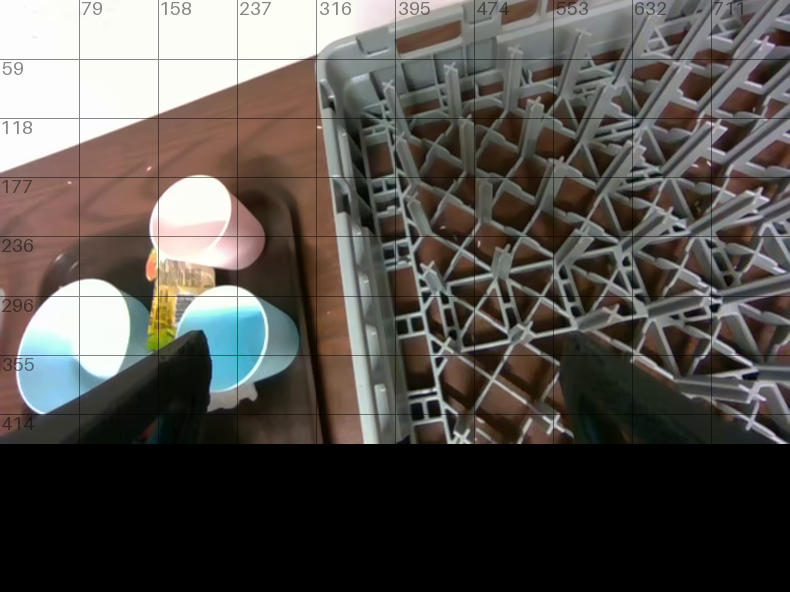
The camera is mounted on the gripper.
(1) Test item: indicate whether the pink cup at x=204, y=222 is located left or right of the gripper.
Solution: Hmm, left.
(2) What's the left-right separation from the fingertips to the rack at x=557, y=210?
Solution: Estimate: 14.1cm right.
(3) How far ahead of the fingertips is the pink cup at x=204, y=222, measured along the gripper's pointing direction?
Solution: That'd be 27.0cm.
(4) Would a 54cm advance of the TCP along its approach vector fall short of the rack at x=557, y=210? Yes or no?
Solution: no
